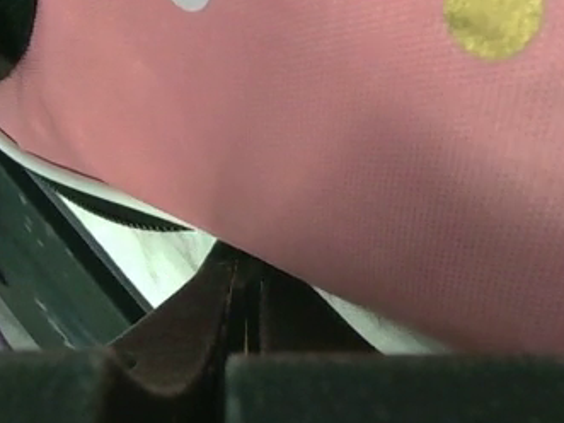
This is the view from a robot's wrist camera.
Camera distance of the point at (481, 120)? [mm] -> 68mm
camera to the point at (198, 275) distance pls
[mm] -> 112mm
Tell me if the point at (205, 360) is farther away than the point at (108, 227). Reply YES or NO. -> NO
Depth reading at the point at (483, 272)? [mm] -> 80mm
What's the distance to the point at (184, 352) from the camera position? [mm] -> 80mm
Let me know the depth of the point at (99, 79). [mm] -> 106mm
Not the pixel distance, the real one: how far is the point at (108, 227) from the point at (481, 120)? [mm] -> 174mm
